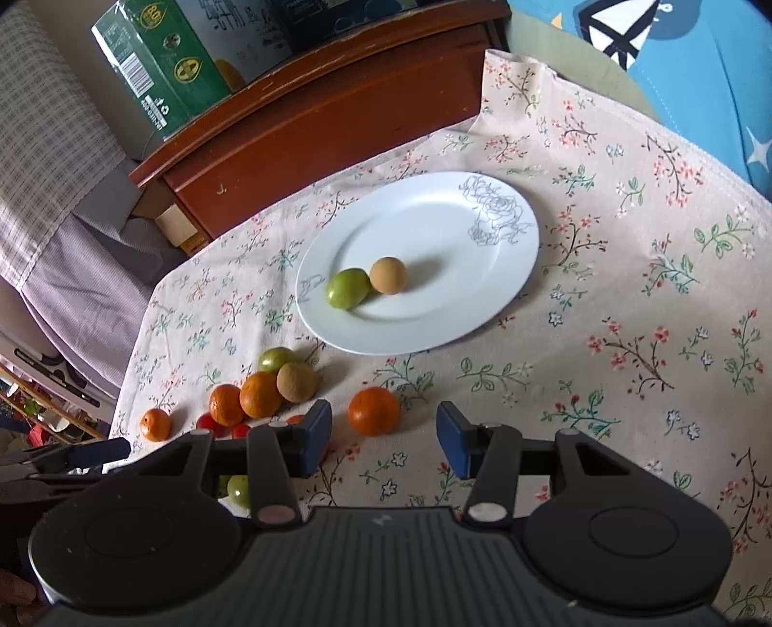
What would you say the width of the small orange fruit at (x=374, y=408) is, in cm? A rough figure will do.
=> 3 centimetres.
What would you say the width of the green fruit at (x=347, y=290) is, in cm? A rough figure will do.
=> 4 centimetres.
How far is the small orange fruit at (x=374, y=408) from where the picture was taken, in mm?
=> 200 millimetres.
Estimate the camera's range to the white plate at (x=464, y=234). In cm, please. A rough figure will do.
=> 29 centimetres.
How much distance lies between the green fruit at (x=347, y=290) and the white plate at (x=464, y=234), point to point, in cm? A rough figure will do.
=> 11 centimetres.
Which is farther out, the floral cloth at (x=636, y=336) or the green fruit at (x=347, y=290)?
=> The green fruit.
